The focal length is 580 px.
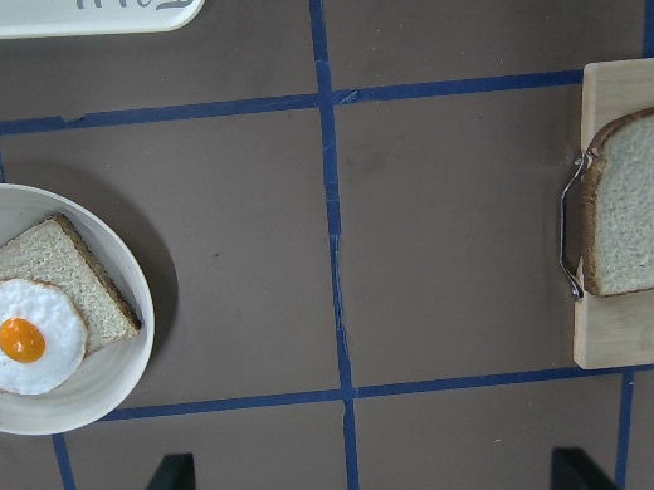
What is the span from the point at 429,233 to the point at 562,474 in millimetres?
322

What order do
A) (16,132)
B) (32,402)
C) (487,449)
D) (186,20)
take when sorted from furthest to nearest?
(487,449) → (32,402) → (16,132) → (186,20)

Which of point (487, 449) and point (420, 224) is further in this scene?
point (487, 449)

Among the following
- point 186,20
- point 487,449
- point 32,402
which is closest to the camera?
point 186,20

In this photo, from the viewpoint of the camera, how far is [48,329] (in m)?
0.431

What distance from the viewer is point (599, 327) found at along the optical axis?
0.461m

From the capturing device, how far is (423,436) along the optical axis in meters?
0.498

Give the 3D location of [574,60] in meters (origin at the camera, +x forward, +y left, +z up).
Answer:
(0.421, -0.179, 0.134)

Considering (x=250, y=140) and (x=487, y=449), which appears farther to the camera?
(x=487, y=449)

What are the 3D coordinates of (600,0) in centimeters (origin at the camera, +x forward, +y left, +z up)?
(41.0, -19.4, 17.3)

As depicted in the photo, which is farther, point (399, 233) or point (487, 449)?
point (487, 449)

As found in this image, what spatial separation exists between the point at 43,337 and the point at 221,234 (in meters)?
0.152

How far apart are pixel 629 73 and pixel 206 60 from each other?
300mm

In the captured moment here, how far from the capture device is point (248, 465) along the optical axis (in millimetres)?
500

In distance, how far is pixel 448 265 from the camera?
0.458m

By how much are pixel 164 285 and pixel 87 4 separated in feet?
0.683

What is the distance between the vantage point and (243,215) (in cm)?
44.3

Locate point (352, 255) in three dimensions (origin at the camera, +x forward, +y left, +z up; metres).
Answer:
(0.454, -0.020, -0.008)

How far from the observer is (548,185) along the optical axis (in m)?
0.445

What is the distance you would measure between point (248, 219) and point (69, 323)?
153 millimetres

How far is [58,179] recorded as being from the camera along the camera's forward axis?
0.432 m

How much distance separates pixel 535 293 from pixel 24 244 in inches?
15.47

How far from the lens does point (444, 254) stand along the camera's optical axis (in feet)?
1.496
